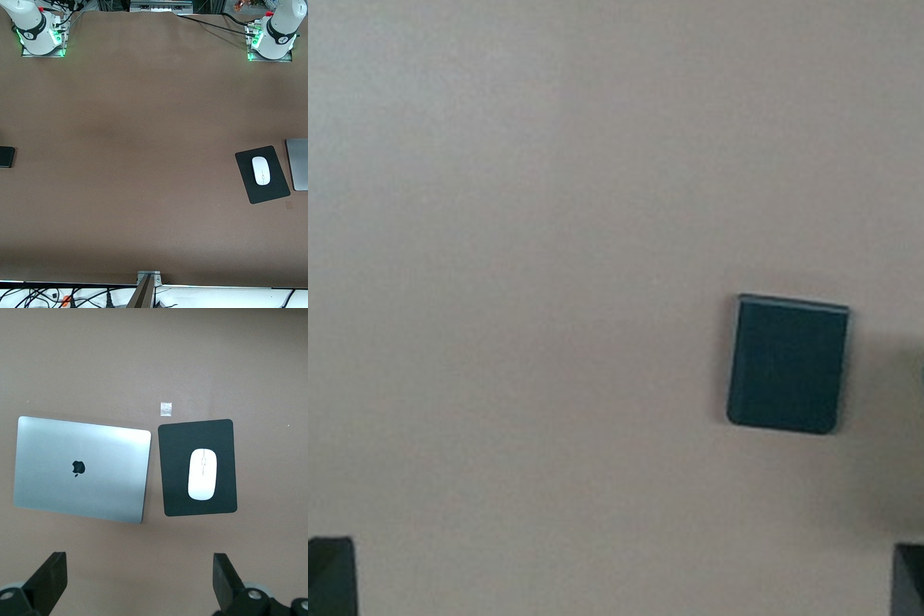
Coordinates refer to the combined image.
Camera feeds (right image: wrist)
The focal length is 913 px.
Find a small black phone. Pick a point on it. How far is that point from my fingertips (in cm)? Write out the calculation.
Where the fingertips would meet: at (632, 565), depth ≈ 16.4 cm
Small black phone: at (786, 363), depth ≈ 59.5 cm
Ahead = object depth - fingertip depth = 59.5 - 16.4 = 43.1 cm
Right of the fingertips ≈ 7.2 cm
Down from the fingertips ≈ 2.5 cm
Distance = sqrt(ahead^2 + right^2 + down^2) = sqrt(43.1^2 + 7.2^2 + 2.5^2) = 43.8 cm
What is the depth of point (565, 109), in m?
0.60
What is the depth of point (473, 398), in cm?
60.8
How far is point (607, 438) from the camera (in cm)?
60.6
